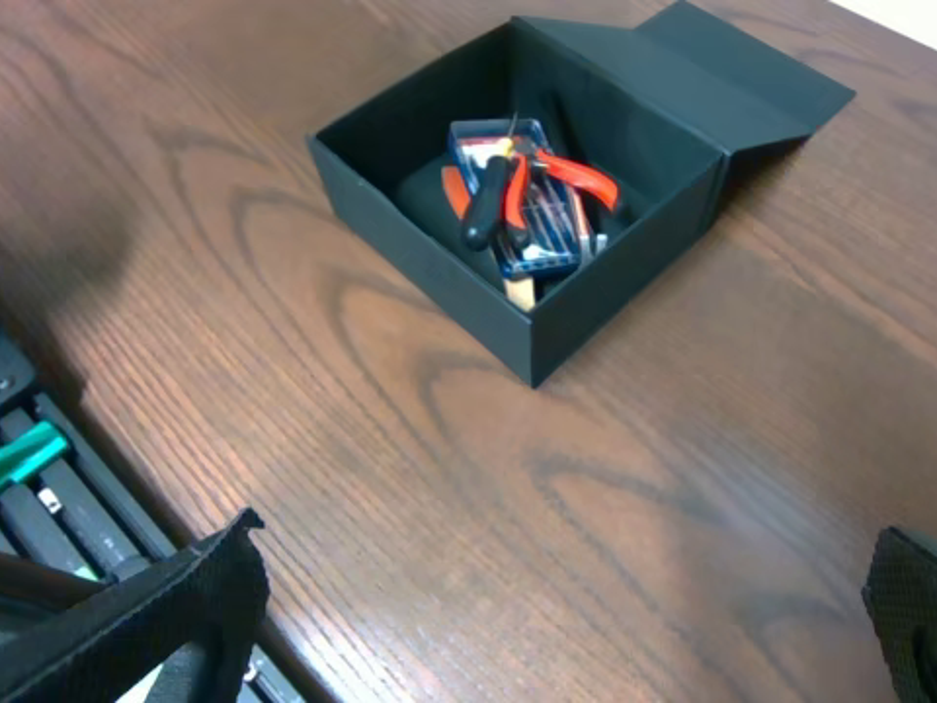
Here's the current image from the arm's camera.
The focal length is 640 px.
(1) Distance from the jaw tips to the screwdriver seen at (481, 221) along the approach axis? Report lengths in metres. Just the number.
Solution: 0.309
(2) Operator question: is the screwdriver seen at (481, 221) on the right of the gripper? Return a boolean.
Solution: false
